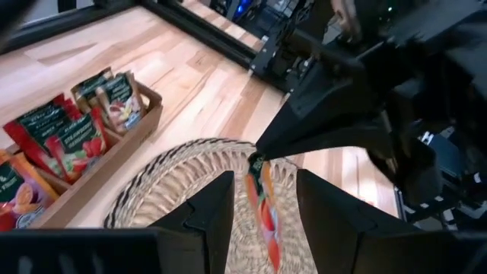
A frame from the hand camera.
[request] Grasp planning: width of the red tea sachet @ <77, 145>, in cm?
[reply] 5.8 cm
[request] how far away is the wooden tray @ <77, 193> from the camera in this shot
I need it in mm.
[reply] 243 mm
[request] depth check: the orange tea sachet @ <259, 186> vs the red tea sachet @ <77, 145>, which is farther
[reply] The red tea sachet
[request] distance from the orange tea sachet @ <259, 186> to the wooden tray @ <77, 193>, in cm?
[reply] 20.2 cm
